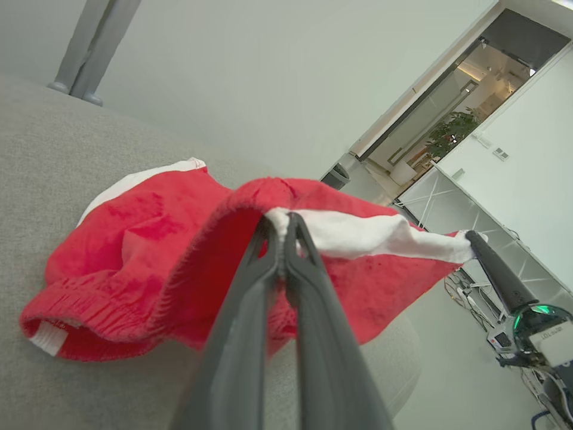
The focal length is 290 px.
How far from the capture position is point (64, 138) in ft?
0.919

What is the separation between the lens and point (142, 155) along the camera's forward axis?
351mm

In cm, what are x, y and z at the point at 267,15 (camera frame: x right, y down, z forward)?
(-4.5, -47.8, 67.1)

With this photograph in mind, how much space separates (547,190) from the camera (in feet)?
10.163

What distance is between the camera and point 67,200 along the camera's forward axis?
0.770 ft

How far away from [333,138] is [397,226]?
105.8cm

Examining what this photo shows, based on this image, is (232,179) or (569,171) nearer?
(232,179)

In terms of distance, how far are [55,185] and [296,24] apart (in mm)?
710

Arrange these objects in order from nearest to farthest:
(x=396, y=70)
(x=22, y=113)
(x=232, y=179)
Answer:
(x=22, y=113) → (x=232, y=179) → (x=396, y=70)

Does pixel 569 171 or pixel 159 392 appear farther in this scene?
pixel 569 171

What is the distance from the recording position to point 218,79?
2.399 feet

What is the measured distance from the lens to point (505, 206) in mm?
3325

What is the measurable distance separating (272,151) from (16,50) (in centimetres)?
73.0

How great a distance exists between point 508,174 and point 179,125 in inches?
150.99

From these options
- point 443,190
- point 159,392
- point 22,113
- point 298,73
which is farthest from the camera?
point 443,190

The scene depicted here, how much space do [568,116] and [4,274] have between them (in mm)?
4586

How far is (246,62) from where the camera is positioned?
0.737m

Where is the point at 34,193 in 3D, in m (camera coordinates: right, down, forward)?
(-0.202, -0.017, 0.219)

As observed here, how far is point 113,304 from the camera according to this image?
0.551 ft

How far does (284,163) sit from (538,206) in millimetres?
3310

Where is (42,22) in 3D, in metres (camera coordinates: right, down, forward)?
(-0.439, -0.345, 0.469)

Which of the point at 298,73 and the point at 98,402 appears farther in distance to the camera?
the point at 298,73

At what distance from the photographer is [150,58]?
2.010ft
